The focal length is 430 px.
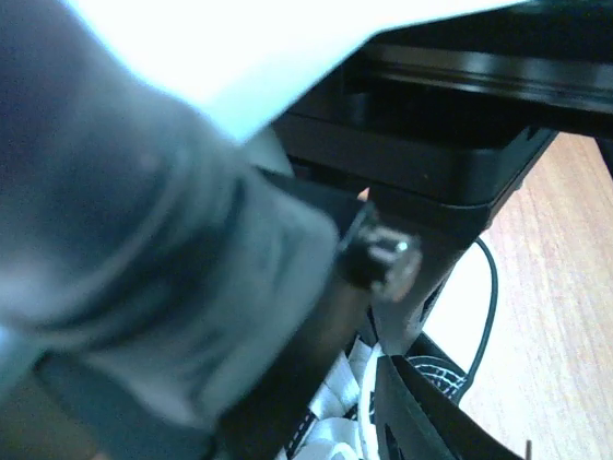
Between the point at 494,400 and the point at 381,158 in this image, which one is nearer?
the point at 381,158

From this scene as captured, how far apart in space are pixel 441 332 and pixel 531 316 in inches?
1.73

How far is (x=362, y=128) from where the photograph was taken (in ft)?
0.23

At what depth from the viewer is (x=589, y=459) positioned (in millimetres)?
175

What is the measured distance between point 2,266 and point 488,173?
59 mm

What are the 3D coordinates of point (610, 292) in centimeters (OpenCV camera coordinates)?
(14.6, 3.0, 20.5)

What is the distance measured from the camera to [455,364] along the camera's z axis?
0.15m

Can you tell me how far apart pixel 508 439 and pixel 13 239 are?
0.665 feet

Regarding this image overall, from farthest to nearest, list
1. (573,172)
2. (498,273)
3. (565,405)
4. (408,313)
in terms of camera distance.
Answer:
(573,172) → (498,273) → (565,405) → (408,313)

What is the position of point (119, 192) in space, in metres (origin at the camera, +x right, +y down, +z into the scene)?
(-0.011, -0.002, 0.024)

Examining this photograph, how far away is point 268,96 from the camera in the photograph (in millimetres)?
32

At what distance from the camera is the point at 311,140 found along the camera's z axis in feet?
0.25

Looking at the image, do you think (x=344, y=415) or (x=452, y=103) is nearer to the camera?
(x=452, y=103)

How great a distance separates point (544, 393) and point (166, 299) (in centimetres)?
20.5

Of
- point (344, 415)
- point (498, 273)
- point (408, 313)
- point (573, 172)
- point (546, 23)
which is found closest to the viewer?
point (546, 23)

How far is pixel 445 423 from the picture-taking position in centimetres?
6.3

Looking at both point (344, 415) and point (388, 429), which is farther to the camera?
point (344, 415)

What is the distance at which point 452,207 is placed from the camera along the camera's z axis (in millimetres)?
67

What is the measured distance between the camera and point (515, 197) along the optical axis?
224 mm

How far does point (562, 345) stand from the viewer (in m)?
0.19

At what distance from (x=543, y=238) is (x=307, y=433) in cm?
15.7

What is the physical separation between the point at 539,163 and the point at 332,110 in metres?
0.20

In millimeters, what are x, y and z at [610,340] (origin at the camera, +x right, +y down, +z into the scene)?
(139, 51, 195)
